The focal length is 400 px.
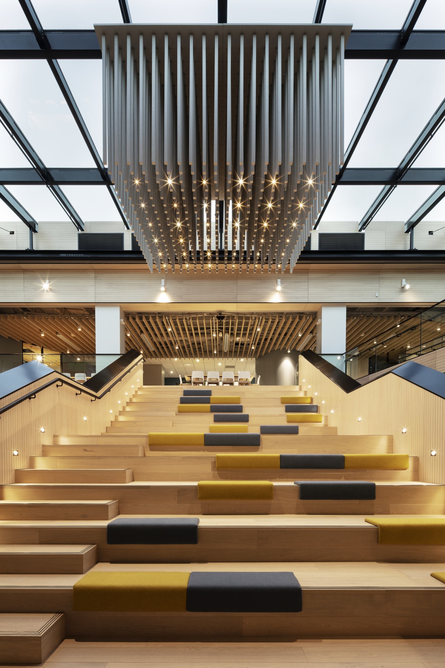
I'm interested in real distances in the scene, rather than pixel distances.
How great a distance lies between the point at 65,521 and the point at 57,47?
5748mm

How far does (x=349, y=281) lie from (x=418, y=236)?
2.09 m

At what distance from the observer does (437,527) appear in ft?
8.82

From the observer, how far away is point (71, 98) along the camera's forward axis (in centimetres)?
638

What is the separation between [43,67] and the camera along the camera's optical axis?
19.2 feet

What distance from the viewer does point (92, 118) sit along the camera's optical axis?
6758mm

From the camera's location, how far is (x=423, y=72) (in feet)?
19.4

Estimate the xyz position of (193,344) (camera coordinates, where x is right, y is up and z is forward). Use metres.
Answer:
(-1.24, -0.45, 16.94)

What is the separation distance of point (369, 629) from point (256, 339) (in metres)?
13.5

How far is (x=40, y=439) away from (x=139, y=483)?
1440 millimetres

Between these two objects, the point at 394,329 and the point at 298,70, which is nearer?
the point at 298,70

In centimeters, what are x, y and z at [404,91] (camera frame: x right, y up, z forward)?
(283, 376, 625)

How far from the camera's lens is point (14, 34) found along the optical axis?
209 inches

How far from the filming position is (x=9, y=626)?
207 centimetres

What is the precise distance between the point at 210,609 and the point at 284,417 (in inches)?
137

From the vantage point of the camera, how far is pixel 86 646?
211 cm

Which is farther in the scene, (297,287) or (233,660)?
(297,287)

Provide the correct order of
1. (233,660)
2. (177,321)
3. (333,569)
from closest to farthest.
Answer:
(233,660), (333,569), (177,321)

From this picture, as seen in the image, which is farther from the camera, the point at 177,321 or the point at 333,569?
the point at 177,321

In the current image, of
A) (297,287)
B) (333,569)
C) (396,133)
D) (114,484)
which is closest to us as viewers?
(333,569)

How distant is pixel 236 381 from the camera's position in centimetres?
1385

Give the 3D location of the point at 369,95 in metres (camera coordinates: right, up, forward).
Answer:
(2.31, 3.75, 6.33)

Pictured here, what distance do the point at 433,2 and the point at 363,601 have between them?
642 cm
